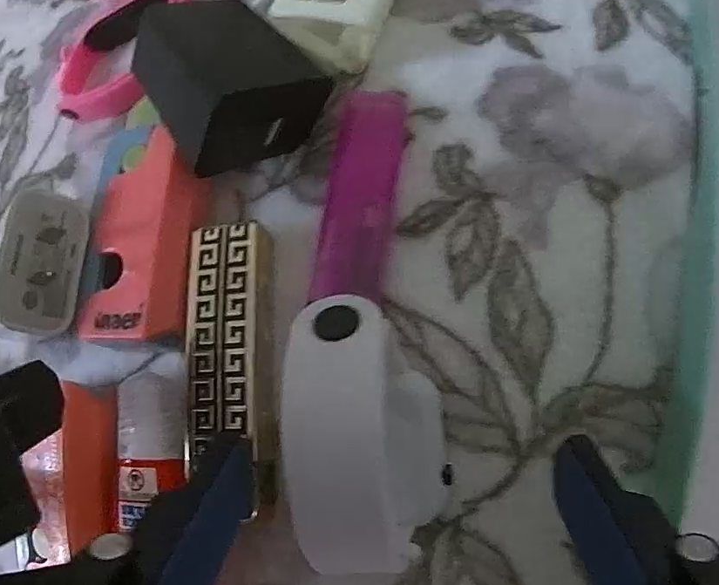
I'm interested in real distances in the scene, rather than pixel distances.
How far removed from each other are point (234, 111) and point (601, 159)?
0.345 feet

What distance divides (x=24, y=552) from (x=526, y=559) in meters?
0.150

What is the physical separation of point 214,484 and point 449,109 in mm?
125

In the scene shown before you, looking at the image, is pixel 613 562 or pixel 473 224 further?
pixel 473 224

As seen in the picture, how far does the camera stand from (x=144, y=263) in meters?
0.141

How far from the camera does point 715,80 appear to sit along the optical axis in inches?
4.59

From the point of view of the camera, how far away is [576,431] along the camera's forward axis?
0.128m

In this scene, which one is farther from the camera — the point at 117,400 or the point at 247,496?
the point at 117,400

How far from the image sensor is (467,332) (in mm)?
140

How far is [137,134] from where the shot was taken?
0.158 m

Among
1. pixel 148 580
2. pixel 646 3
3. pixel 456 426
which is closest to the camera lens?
pixel 148 580

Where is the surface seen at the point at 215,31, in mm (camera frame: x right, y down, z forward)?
(-42, -75, 138)

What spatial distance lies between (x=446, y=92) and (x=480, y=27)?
3.1 centimetres

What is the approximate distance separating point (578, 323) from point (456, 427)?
43mm

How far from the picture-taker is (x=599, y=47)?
0.507 ft

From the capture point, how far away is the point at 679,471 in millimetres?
102

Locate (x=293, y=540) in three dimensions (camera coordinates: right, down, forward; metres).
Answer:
(-0.019, 0.067, 0.134)

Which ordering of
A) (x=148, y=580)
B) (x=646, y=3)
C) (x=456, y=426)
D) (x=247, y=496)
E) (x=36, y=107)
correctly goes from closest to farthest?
(x=148, y=580) < (x=247, y=496) < (x=456, y=426) < (x=646, y=3) < (x=36, y=107)

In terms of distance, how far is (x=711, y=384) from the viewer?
12.0 cm

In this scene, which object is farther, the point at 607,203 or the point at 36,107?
the point at 36,107

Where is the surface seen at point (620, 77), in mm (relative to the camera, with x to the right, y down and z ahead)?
(84, -71, 150)

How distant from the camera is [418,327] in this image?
143 millimetres

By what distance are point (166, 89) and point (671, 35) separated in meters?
0.168
